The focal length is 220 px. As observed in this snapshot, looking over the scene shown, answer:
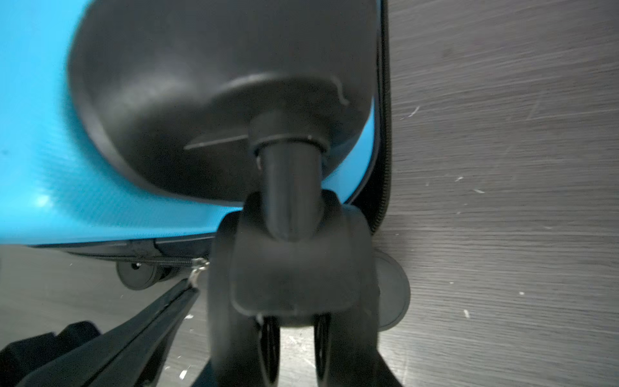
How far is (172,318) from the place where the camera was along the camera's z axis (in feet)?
0.42

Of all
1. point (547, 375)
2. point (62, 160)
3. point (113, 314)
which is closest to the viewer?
point (62, 160)

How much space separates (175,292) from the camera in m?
0.14

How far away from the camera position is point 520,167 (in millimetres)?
181

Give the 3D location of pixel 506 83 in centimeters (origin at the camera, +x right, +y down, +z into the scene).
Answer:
(18.6, -9.2, 19.1)

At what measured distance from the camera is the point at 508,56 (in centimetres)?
19.4

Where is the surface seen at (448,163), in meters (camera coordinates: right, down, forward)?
(0.139, -0.027, 0.198)

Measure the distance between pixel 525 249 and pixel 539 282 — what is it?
0.079ft

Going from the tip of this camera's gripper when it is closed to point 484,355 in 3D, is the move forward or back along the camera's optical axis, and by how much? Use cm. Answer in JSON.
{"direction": "forward", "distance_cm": 8.0}

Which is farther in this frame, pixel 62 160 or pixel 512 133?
pixel 512 133

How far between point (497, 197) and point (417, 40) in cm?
16.1

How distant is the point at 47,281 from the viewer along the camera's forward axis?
0.36 meters

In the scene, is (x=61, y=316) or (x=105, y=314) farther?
(x=61, y=316)

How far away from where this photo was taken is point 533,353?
6.53 inches

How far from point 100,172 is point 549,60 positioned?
0.31m

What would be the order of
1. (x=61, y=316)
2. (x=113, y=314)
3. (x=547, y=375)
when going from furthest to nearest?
(x=61, y=316)
(x=113, y=314)
(x=547, y=375)

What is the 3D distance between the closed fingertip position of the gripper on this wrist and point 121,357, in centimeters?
8.5

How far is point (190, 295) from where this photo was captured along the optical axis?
14.3 cm

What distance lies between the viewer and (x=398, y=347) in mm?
194

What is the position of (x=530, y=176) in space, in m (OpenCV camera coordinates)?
(0.193, -0.014, 0.179)

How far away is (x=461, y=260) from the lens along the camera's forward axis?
0.612 feet

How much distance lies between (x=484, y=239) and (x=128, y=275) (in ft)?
1.27

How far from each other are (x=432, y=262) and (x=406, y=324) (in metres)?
0.06

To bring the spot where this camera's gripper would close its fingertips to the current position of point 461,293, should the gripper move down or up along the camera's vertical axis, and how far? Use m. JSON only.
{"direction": "down", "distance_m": 0.029}

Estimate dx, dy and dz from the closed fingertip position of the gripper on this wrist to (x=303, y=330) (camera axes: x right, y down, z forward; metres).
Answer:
(0.004, -0.005, -0.016)

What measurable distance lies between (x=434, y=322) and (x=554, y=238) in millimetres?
111

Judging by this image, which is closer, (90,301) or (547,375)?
(547,375)
